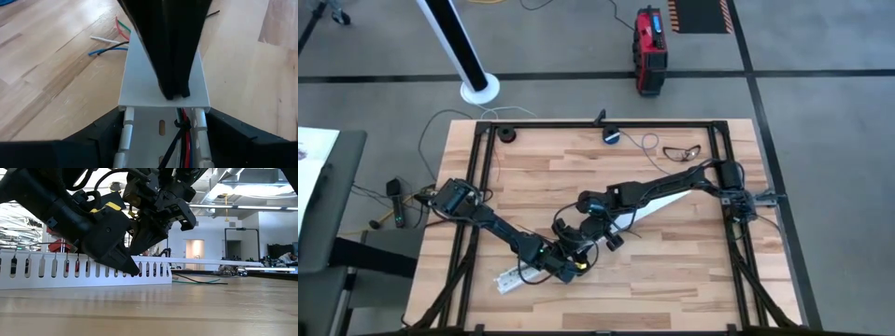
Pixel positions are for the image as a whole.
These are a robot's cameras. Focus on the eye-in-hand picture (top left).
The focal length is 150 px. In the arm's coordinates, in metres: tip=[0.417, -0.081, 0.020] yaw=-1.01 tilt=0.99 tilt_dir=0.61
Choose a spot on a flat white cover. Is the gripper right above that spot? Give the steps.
Flat white cover: at (144, 80)
Where the gripper would land: (164, 111)
Gap right in the picture: about -0.012 m
Gap up in the picture: about 0.009 m
Picture right, in the arm's axes = (cos(yaw), sin(yaw)) = (cos(-1.01), sin(-1.01)) = (0.532, -0.847)
Picture up, in the arm's axes = (-sin(yaw), cos(yaw)) = (0.847, 0.532)
Move = gap right * picture right + gap up * picture up = -0.012 * (0.532, -0.847) + 0.009 * (0.847, 0.532) = (0.001, 0.015) m
Goal = tip + move = (0.417, -0.081) + (0.001, 0.015) = (0.418, -0.066) m
Distance to move = sqrt(0.001^2 + 0.015^2) = 0.015 m
Lined up (within 0.02 m)? 0.015 < 0.02, so yes
